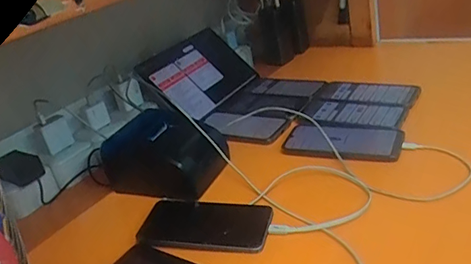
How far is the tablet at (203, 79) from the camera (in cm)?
93.8
